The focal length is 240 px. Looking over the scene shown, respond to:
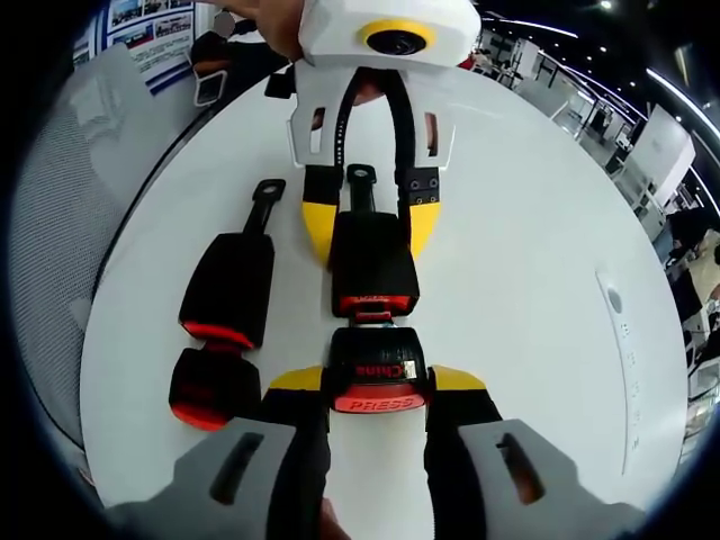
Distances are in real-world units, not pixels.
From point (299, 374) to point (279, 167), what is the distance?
21.4 centimetres

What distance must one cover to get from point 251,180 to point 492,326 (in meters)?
0.256

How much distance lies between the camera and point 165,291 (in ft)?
0.447

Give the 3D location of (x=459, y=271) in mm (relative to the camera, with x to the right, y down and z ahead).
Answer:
(72, 3, 180)

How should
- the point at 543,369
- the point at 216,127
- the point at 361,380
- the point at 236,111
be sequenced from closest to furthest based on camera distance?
1. the point at 361,380
2. the point at 543,369
3. the point at 216,127
4. the point at 236,111

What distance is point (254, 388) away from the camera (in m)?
0.105

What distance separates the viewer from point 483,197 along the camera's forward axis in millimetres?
242

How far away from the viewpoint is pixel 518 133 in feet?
1.394

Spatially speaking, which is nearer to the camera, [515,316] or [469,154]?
[515,316]

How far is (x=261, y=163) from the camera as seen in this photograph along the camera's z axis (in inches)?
9.05

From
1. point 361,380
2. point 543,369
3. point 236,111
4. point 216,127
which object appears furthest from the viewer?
point 236,111

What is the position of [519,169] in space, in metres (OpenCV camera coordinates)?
(0.247, -0.161, 0.309)

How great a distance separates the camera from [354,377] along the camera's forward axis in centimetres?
10.3

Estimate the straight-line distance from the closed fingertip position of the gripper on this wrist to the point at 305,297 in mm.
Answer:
68

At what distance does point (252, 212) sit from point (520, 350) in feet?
0.789

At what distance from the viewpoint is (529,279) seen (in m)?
0.186

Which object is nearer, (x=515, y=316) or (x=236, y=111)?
(x=515, y=316)

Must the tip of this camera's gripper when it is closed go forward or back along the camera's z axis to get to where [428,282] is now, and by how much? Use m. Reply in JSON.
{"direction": "forward", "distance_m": 0.045}

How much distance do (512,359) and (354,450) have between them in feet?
0.408

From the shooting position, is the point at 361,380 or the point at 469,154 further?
the point at 469,154

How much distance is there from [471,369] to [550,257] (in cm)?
17.0

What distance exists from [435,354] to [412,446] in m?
0.060

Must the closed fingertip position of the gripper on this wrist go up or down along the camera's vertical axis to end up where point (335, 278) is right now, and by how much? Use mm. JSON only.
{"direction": "up", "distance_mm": 56}

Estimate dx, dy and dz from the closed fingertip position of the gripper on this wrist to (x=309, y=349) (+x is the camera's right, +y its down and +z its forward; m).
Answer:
(-0.039, -0.013, 0.009)

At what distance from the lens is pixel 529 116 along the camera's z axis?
537 millimetres

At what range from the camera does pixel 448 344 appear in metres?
0.146

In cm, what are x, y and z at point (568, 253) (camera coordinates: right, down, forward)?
(24.9, -1.8, 21.9)
